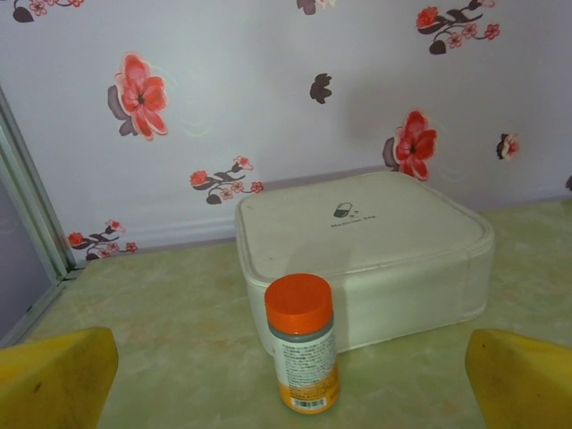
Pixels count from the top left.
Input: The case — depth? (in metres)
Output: It's about 0.331 m away.
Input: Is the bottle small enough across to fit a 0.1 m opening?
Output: yes
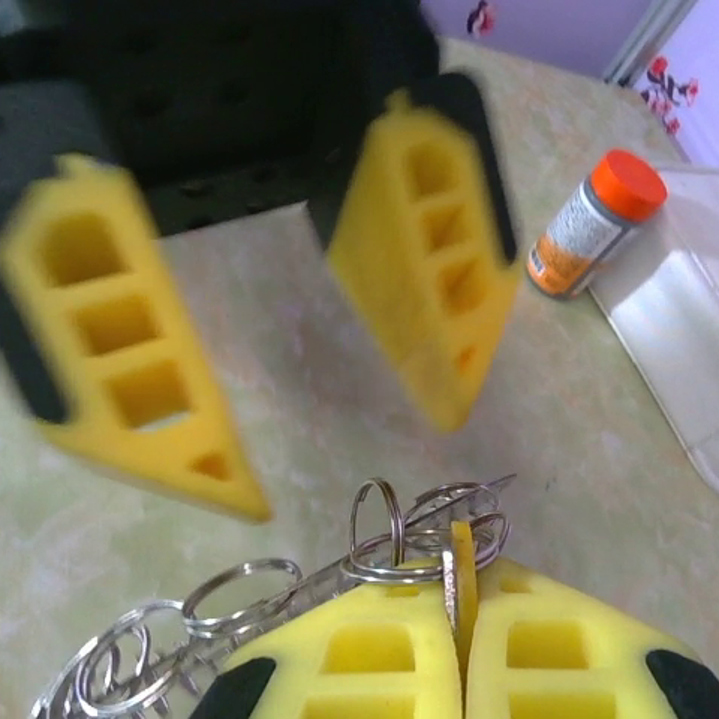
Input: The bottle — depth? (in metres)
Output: It's about 0.380 m away.
